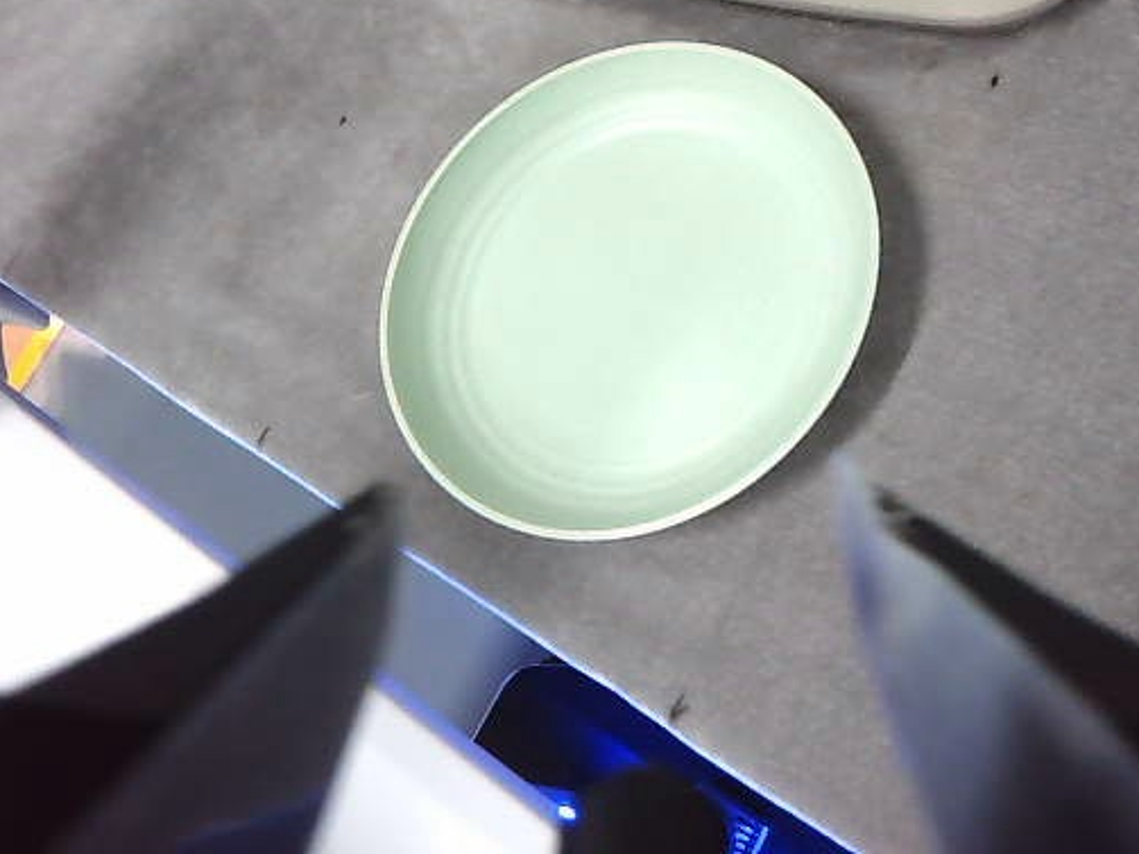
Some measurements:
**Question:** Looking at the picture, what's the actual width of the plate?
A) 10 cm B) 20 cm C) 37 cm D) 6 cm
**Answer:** B)

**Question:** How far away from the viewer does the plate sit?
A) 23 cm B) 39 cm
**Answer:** B)

